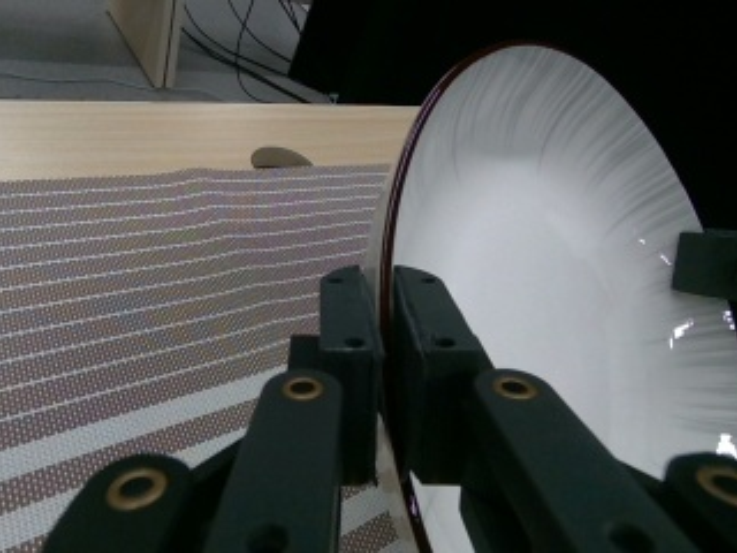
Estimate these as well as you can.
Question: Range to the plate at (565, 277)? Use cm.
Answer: 19.3 cm

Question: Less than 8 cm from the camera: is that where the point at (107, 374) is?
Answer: nope

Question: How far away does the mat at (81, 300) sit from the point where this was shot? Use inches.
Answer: 8.8 in

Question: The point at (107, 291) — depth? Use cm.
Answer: 23.3 cm

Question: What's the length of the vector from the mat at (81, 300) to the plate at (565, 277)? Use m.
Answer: 0.211 m

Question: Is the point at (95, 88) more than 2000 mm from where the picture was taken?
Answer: nope

